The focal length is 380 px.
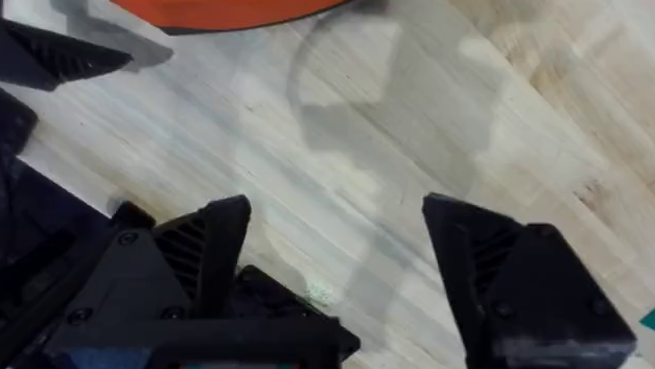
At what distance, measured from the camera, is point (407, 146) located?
418 millimetres

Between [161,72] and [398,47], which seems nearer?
[398,47]

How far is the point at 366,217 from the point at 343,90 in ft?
0.510

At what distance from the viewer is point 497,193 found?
1.420 ft

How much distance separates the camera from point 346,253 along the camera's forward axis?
0.486 m

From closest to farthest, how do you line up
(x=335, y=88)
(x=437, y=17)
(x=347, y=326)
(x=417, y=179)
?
(x=437, y=17) < (x=335, y=88) < (x=417, y=179) < (x=347, y=326)

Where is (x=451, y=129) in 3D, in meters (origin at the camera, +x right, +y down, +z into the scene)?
(0.133, -0.059, 0.405)

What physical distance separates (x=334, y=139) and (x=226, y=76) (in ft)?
0.435

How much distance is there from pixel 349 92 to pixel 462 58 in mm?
117

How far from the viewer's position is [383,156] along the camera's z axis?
16.73 inches

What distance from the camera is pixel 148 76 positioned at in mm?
409

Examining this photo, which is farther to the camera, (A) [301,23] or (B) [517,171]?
(B) [517,171]

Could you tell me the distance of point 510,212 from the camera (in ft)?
1.451

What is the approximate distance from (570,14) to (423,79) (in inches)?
5.66

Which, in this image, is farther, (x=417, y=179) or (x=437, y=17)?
(x=417, y=179)

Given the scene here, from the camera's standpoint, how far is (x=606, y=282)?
0.473 m

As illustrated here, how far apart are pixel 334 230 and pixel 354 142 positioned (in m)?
0.117

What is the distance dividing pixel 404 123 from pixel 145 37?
0.927 feet

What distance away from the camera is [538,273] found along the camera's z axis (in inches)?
4.64

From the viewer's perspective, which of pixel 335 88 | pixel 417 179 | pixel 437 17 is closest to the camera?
pixel 437 17

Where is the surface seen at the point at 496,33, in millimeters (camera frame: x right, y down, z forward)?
(162, -145, 361)

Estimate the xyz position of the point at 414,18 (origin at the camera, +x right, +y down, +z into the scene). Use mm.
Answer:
(83, -159, 362)

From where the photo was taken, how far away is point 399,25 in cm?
36.6
